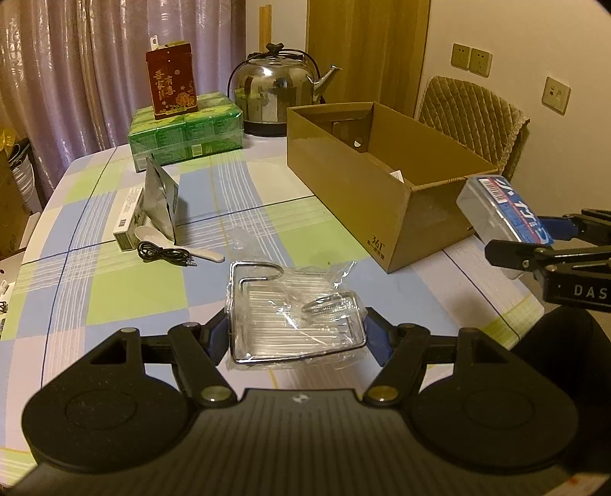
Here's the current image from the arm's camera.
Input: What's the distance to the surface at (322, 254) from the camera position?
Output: Approximately 39.2 centimetres.
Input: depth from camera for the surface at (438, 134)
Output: Approximately 43.8 centimetres.
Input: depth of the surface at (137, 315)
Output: Approximately 30.1 centimetres.
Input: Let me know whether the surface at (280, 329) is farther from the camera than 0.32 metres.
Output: No.
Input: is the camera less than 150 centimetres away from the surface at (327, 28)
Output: Yes.
